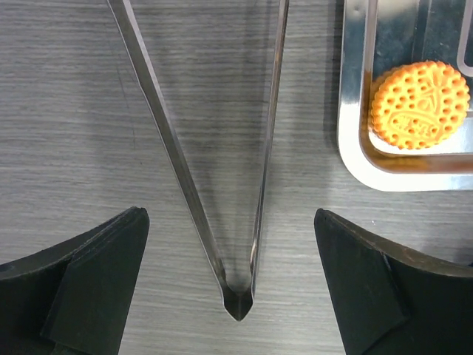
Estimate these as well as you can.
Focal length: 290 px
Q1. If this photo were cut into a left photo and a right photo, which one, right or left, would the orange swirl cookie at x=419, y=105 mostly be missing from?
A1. left

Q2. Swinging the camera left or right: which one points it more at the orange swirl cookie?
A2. right

